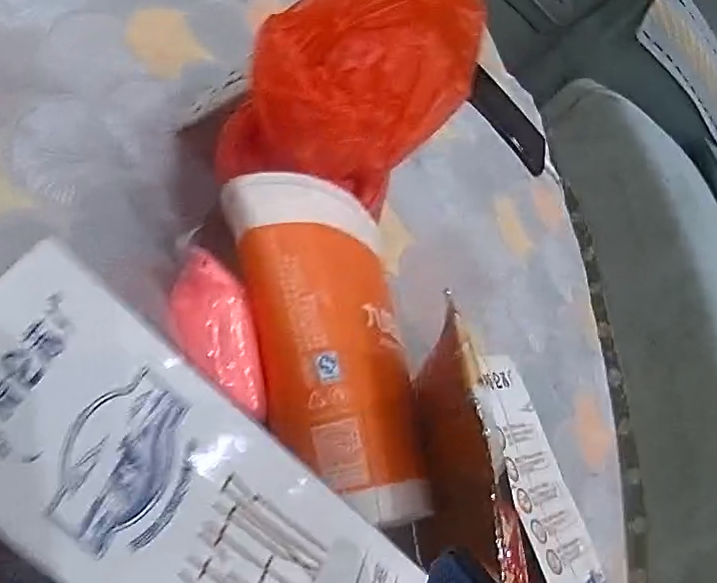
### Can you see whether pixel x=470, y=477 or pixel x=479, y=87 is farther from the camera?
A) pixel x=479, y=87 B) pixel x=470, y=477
A

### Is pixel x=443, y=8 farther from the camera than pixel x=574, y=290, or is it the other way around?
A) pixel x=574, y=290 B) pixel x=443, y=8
A

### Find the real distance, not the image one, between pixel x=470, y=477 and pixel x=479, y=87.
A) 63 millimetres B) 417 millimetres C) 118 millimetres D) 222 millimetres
B

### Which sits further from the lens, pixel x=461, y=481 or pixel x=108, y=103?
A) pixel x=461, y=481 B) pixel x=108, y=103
B

